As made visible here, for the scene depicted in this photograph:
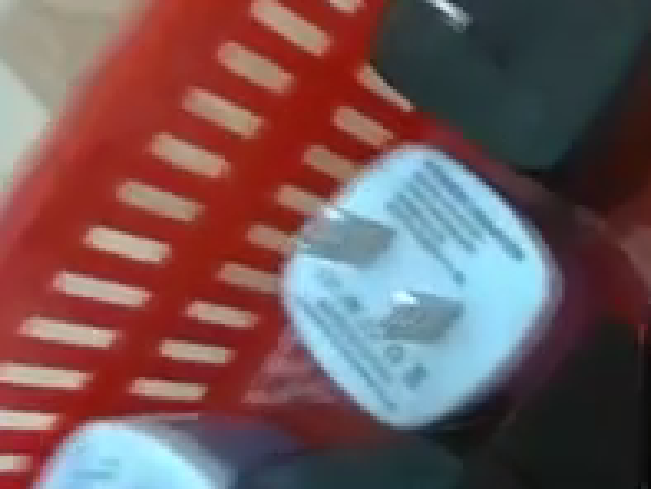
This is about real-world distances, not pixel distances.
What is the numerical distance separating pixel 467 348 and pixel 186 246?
0.142 ft

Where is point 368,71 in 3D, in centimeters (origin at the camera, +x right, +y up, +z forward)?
(0.6, 2.4, 15.0)

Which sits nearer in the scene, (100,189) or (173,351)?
(100,189)

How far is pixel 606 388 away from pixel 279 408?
93 mm

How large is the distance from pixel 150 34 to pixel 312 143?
1.22 inches

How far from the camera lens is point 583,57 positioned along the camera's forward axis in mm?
121

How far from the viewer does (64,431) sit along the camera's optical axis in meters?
0.155

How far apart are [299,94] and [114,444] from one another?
51 millimetres

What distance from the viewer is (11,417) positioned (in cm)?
14.9

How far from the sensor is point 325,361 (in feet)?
0.443

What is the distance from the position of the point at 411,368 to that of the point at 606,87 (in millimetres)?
40

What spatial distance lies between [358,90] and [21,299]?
0.050 m

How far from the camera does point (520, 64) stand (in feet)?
0.407

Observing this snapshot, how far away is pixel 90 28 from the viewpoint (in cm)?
20.6

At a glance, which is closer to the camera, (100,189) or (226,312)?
(100,189)

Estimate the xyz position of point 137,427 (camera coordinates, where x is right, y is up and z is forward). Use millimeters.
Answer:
(-23, -23, 147)

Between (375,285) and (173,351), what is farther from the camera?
(173,351)

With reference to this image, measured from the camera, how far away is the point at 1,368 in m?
0.144

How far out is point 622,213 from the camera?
15.4cm

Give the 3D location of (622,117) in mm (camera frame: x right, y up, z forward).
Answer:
(36, 16, 127)

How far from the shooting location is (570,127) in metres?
0.122
